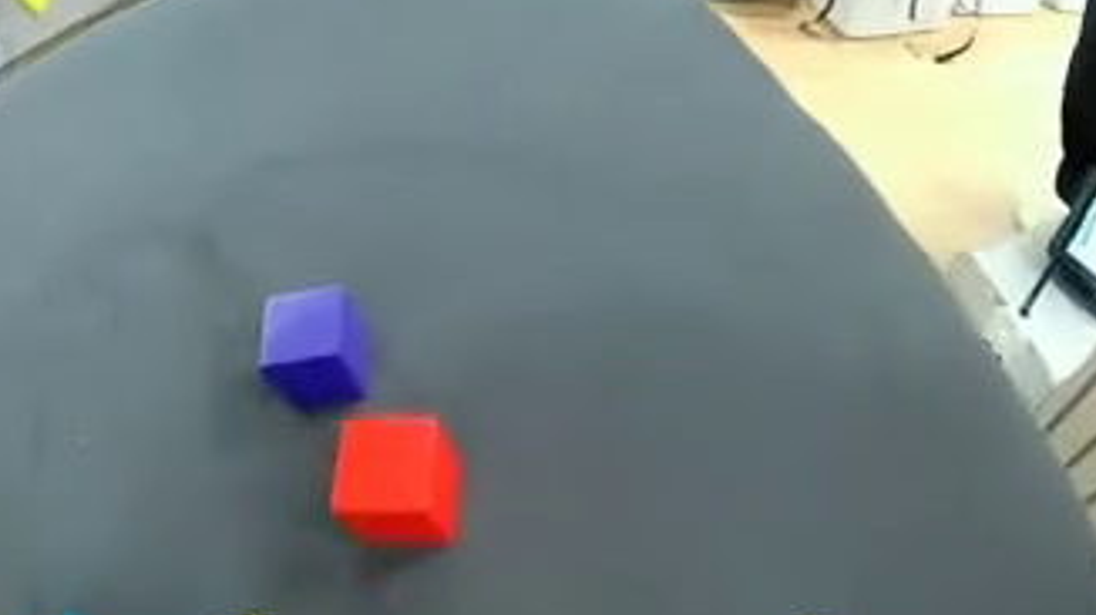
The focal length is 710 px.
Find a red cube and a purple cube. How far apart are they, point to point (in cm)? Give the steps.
Red cube: at (401, 475), depth ≈ 20.2 cm
Purple cube: at (310, 327), depth ≈ 23.6 cm
Gap in the image plane ≈ 5.9 cm
Depth gap = 23.6 - 20.2 = 3.4 cm
Straight-line distance = sqrt(gap in the image plane^2 + depth gap^2) = sqrt(5.9^2 + 3.4^2) = 6.8 cm
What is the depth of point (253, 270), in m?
0.30
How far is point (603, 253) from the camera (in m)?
0.27
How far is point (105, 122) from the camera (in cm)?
40.5
